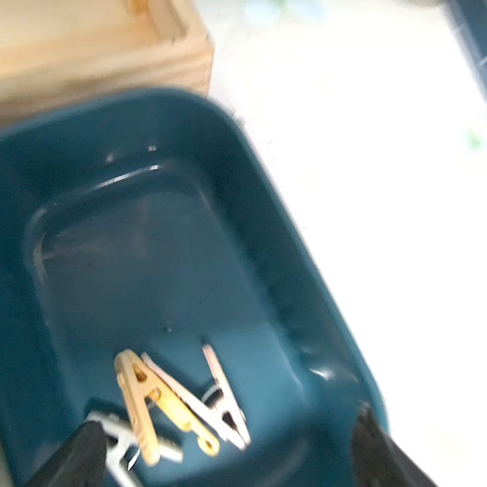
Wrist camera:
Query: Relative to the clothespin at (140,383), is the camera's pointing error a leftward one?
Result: no
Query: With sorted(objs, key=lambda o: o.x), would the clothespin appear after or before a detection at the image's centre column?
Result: before
